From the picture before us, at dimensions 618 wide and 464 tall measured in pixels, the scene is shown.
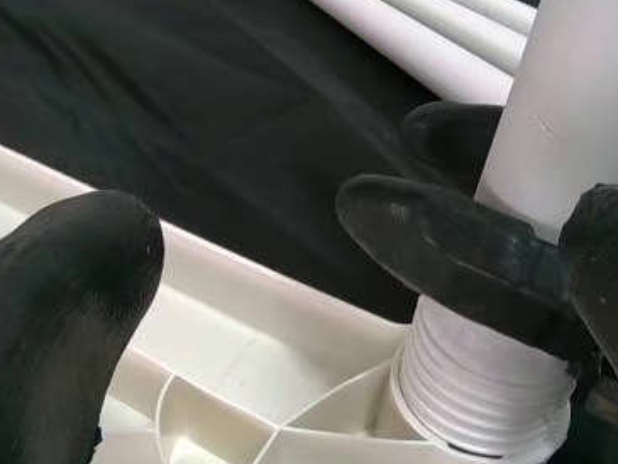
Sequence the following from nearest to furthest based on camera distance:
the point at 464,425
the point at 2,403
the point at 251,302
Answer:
the point at 2,403, the point at 464,425, the point at 251,302

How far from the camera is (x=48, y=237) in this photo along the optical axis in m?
0.079

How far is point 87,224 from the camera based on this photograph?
85mm

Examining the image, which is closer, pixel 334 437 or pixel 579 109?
pixel 579 109

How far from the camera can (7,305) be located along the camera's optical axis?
68 mm

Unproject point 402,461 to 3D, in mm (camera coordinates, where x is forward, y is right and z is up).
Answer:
(211, 28, -69)

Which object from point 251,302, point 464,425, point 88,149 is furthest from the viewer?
point 88,149

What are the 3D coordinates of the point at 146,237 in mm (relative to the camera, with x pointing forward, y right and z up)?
(96, -23, -1)

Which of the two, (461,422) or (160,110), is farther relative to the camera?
(160,110)

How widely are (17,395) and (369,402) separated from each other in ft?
0.568

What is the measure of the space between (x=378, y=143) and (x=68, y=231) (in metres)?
0.314

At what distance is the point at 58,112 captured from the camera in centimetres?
39.2

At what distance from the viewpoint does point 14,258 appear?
7.3 centimetres

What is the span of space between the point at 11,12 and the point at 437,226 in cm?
41.0

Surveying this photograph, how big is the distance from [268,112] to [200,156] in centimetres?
5.5

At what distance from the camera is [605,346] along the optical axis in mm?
94

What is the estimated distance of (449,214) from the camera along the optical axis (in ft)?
0.540

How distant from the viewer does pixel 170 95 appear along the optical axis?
1.321 feet

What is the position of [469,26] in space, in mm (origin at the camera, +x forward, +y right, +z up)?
(438, 106, 135)

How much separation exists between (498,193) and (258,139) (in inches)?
8.81

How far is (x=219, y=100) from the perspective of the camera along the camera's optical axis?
40.5 centimetres

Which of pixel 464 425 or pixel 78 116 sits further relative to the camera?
pixel 78 116
